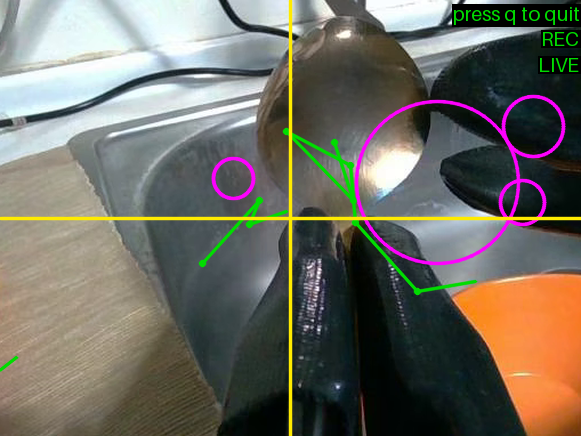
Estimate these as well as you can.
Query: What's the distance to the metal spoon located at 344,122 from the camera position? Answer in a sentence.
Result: From the lens, the metal spoon located at 344,122 is about 0.113 m away.
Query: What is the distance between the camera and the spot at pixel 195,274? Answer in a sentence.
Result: The depth of the spot at pixel 195,274 is 0.364 m.
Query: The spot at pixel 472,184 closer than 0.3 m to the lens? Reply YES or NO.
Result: YES
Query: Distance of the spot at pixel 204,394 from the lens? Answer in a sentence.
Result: The range from the camera to the spot at pixel 204,394 is 0.157 m.
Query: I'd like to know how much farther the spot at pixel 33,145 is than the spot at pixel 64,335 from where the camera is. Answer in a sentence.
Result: The extra depth of the spot at pixel 33,145 over the spot at pixel 64,335 is 0.176 m.
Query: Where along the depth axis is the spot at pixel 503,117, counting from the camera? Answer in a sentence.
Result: The spot at pixel 503,117 is at a depth of 0.086 m.
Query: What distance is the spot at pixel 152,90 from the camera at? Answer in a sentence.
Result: The spot at pixel 152,90 lies at roughly 0.425 m from the camera.
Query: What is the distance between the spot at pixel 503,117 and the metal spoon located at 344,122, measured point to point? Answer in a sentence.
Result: The straight-line distance between the spot at pixel 503,117 and the metal spoon located at 344,122 is 0.039 m.
